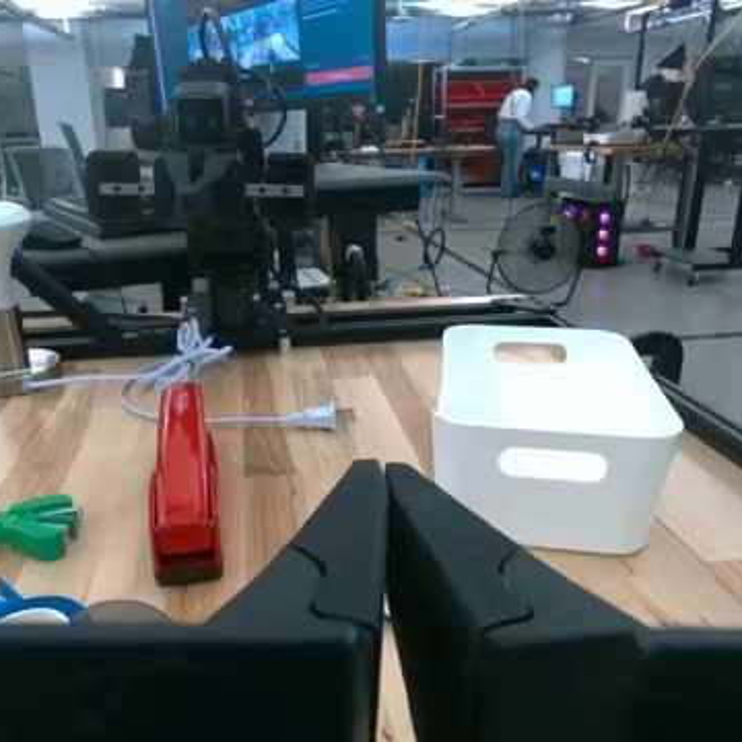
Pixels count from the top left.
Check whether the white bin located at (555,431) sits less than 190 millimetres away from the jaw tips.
nope
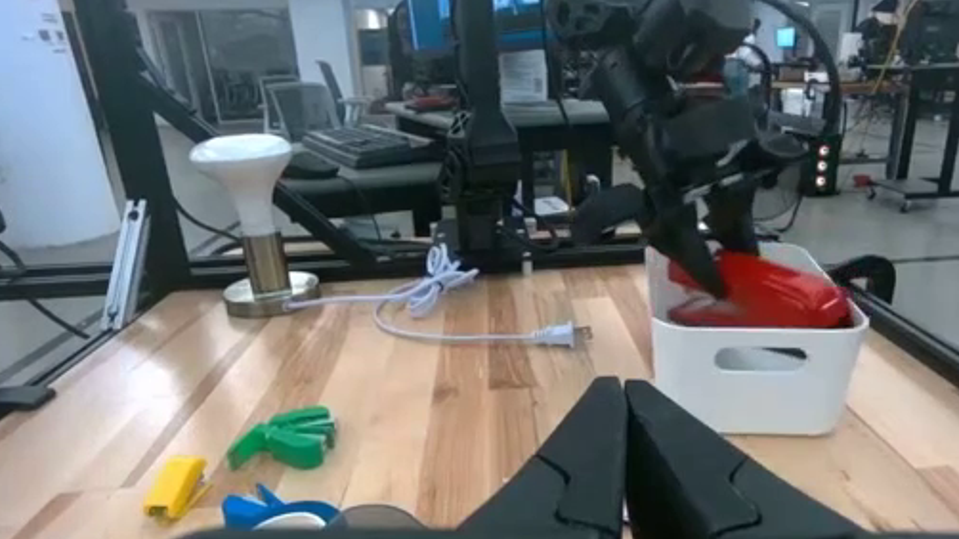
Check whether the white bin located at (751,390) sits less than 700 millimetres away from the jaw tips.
yep
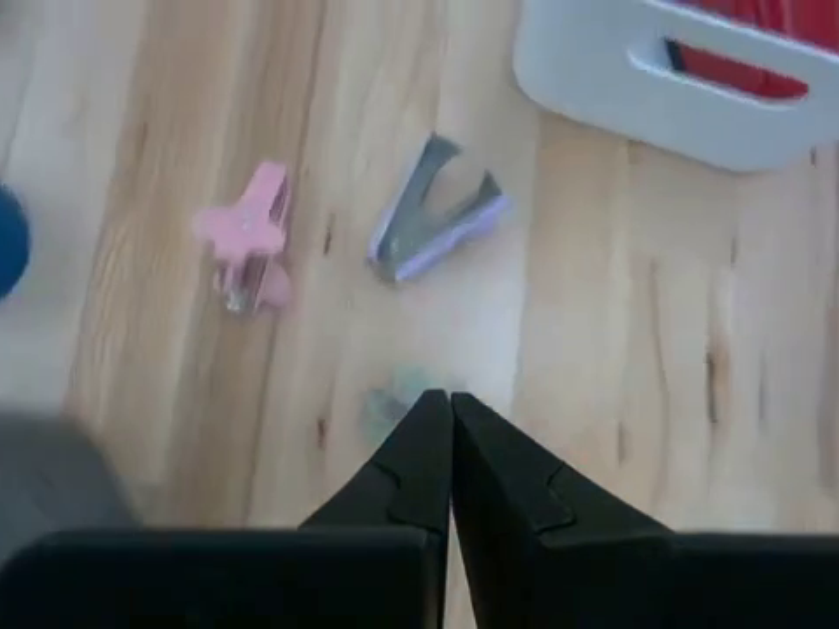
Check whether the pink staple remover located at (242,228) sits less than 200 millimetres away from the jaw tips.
yep
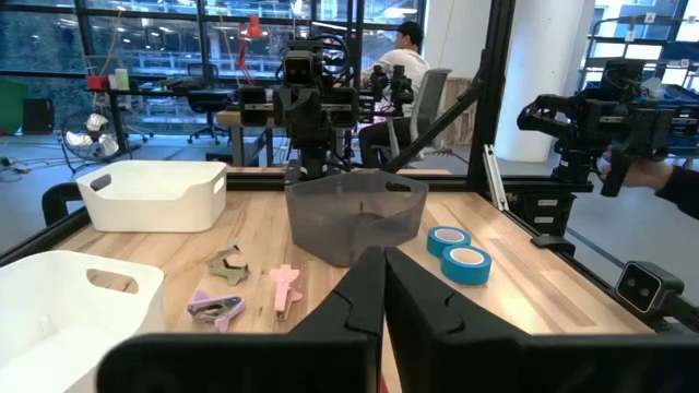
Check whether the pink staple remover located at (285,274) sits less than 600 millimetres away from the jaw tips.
yep
